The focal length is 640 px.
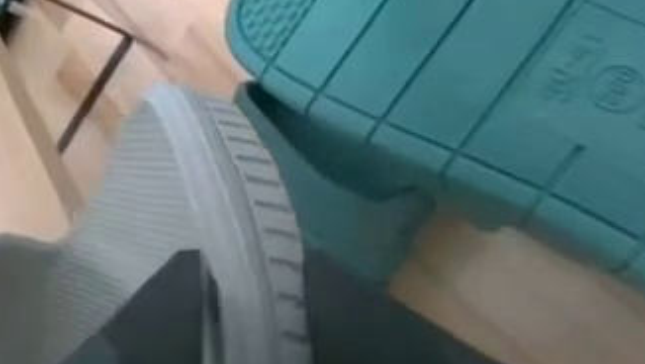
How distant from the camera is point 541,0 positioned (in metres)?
0.208

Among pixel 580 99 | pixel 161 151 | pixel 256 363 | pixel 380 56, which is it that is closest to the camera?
pixel 256 363

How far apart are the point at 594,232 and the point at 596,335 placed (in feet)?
0.236

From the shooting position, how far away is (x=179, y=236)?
0.116 metres

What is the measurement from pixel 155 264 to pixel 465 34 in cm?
13.5

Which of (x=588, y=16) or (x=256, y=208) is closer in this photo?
(x=256, y=208)

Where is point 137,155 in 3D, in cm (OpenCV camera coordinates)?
(-3.9, -0.6, 13.1)

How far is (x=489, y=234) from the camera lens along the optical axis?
0.913 ft

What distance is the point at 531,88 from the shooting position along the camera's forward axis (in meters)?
0.204

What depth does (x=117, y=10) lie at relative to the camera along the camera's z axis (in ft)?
1.591

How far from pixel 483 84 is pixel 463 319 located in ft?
0.360

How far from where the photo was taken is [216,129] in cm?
11.0

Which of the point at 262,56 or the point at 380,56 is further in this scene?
the point at 262,56

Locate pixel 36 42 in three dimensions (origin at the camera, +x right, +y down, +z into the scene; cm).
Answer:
(-26.6, -13.0, 55.7)

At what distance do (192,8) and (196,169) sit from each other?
35.3cm

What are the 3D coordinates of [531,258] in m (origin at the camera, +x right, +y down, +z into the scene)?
(0.078, 0.029, 0.268)

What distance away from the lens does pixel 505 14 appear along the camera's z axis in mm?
210

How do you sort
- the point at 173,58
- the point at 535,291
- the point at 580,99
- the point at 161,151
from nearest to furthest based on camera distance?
the point at 161,151 → the point at 580,99 → the point at 535,291 → the point at 173,58

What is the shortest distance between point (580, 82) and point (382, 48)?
0.060m

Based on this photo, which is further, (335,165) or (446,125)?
(335,165)

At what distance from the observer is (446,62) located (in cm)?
21.4

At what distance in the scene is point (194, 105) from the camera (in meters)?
0.114

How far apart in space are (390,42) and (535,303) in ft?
0.381
